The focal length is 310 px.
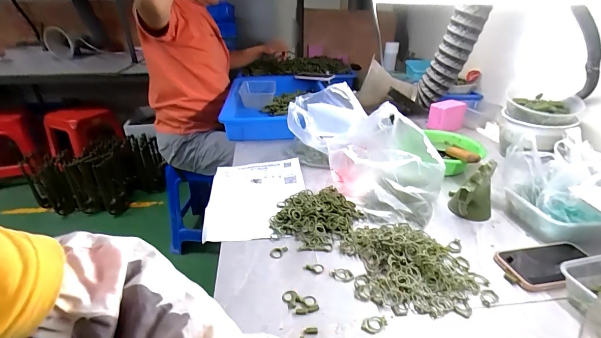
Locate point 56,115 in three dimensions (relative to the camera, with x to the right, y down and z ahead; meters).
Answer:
(-1.658, -0.364, 2.125)

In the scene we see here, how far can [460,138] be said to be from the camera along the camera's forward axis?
0.832 m

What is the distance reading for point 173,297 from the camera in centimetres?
26.6

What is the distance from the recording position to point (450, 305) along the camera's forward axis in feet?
1.456

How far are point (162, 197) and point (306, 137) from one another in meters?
1.658

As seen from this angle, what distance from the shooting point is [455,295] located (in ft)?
1.495

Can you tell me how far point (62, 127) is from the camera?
2100 mm

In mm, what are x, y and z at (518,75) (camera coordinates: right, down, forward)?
(749, -323, 1077)

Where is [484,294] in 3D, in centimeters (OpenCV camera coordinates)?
(27.1, 18.5, 46.3)

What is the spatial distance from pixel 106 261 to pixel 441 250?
0.481 metres

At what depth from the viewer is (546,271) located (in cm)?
57.6

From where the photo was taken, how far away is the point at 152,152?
7.292ft

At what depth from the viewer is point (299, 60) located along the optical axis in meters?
1.591

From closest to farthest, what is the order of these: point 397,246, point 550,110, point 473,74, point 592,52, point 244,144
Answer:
point 397,246 < point 592,52 < point 550,110 < point 244,144 < point 473,74

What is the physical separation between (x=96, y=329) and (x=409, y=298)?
1.259 feet

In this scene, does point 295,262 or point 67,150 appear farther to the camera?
point 67,150

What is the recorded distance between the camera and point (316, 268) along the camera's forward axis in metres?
0.508

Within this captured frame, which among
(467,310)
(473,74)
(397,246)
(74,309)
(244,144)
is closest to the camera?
(74,309)

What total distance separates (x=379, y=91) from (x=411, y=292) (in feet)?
2.641

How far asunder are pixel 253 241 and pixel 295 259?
87 millimetres

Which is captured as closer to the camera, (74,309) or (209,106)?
(74,309)

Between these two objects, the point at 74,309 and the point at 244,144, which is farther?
the point at 244,144

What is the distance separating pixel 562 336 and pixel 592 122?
0.617m
